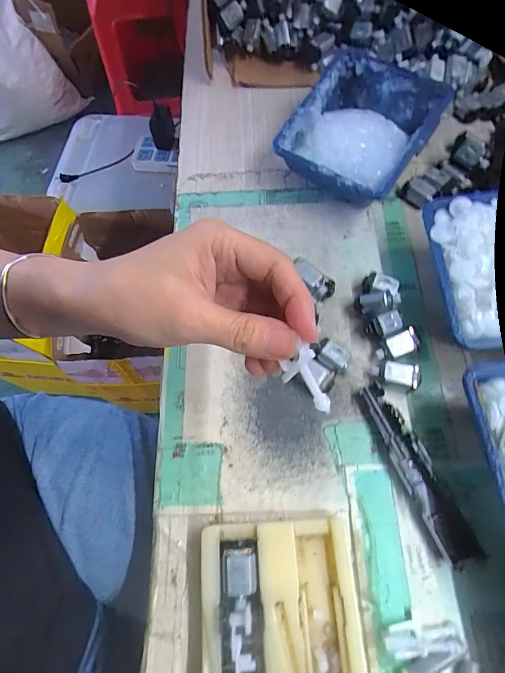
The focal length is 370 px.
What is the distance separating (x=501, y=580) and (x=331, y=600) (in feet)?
0.348

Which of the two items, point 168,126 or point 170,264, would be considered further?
point 168,126

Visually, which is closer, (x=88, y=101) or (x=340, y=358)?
(x=340, y=358)

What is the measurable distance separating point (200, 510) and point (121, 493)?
0.079m

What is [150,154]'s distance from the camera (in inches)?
35.94

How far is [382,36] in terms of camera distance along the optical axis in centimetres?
36.8

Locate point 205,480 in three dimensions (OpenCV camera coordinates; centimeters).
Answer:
(-3.3, 10.0, 25.8)

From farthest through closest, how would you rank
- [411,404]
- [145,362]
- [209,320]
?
[145,362] → [411,404] → [209,320]

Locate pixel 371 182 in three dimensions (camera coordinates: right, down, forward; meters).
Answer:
(0.100, -0.129, 0.309)

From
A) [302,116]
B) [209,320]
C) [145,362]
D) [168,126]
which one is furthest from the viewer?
[168,126]

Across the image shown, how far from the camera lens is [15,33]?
43.06 inches

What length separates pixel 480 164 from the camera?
0.330 metres

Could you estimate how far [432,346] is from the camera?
290mm

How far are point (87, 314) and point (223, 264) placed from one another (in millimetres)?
70

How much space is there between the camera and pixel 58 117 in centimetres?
132.3

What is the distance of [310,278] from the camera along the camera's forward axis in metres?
0.275

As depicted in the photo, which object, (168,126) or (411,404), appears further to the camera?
(168,126)

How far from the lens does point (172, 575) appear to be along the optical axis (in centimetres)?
23.8

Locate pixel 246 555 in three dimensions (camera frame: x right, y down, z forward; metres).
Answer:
(-0.004, 0.127, 0.215)

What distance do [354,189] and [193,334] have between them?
21.6 centimetres

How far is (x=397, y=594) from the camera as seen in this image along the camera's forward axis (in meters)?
0.227

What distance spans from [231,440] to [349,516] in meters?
0.094

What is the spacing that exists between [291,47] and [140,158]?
60.2 cm
